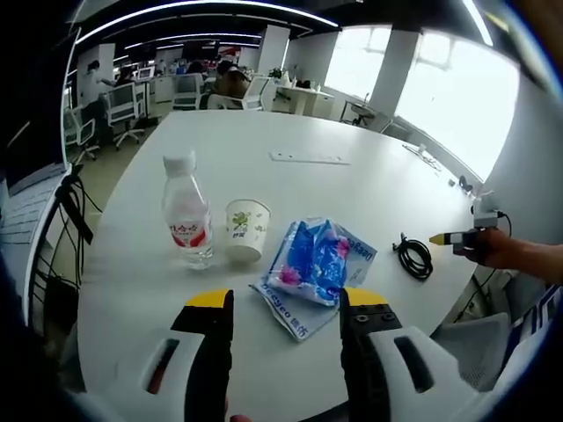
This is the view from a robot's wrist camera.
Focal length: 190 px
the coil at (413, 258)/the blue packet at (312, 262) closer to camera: blue packet
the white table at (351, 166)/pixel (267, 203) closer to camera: pixel (267, 203)
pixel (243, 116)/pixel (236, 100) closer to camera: pixel (243, 116)
